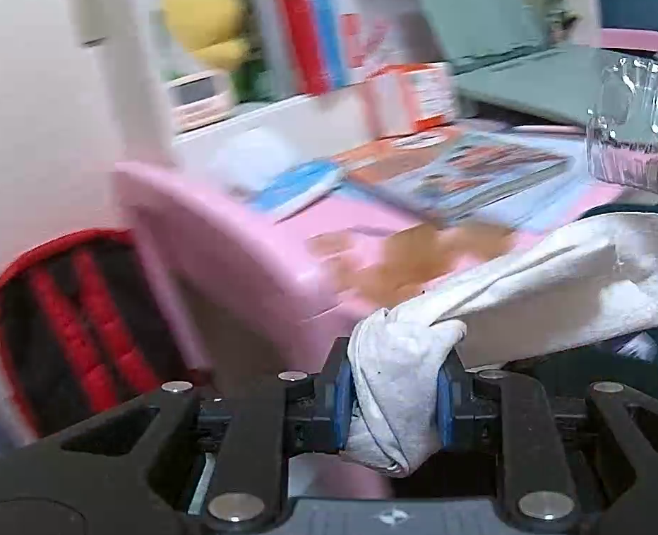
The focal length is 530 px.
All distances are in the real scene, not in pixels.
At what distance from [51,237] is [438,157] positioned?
54.5cm

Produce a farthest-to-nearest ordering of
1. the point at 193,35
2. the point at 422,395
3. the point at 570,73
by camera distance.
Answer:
the point at 570,73
the point at 193,35
the point at 422,395

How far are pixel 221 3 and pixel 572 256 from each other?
583 millimetres

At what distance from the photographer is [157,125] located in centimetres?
58.0

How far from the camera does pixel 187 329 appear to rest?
0.773 m

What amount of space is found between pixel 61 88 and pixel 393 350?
706 millimetres

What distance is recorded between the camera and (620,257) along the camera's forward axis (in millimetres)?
138

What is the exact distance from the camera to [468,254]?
1.325ft

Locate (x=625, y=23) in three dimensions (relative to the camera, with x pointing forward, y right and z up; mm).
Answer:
(1037, 717, 590)

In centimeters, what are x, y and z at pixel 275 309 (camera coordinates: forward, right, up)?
(39.3, -4.0, -3.2)

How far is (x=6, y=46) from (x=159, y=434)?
72.5 cm

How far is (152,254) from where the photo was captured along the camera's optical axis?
0.723 m

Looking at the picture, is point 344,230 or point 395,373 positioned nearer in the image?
point 395,373

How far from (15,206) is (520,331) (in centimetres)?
71.6

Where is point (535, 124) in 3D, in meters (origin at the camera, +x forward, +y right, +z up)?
(0.673, 0.285, 0.197)

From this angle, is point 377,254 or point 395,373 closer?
point 395,373

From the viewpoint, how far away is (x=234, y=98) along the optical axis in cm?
66.2

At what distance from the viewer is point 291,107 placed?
64.0cm

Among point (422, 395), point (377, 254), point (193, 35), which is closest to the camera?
point (422, 395)

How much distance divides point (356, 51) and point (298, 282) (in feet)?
1.389

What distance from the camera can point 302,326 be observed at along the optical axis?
1.214ft

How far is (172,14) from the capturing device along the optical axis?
565 mm

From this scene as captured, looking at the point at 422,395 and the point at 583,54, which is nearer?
the point at 422,395
